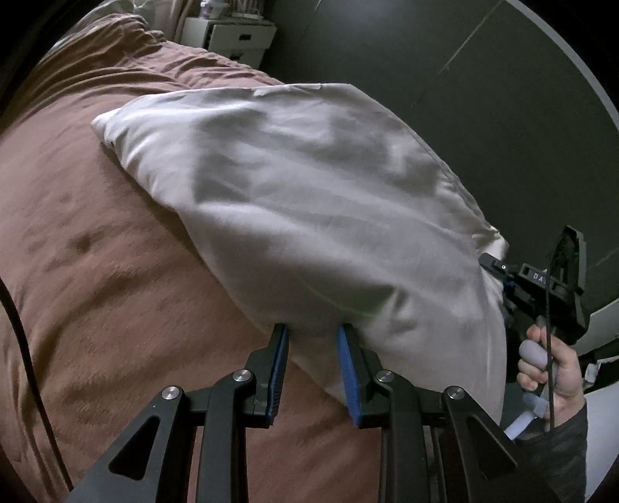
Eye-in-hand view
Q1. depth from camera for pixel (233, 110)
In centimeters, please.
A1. Somewhere near 13.0 cm.

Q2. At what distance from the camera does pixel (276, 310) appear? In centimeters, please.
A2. Roughly 11.4 cm.

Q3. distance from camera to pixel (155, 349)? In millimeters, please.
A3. 96 mm or so.

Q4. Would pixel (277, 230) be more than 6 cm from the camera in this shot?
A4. yes

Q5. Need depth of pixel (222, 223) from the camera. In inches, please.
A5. 4.0 in from the camera.

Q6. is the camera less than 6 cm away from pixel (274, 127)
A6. no

